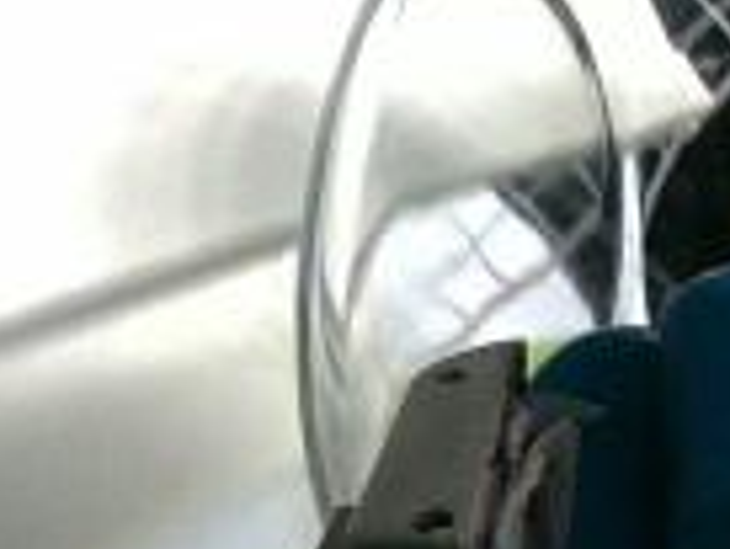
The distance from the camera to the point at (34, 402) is 0.373 meters.
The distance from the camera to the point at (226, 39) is 0.546 meters.
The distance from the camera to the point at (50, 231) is 0.419 meters.
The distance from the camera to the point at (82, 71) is 0.480 meters.
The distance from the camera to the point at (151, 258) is 0.436 meters.
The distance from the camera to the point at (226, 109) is 0.516 meters.
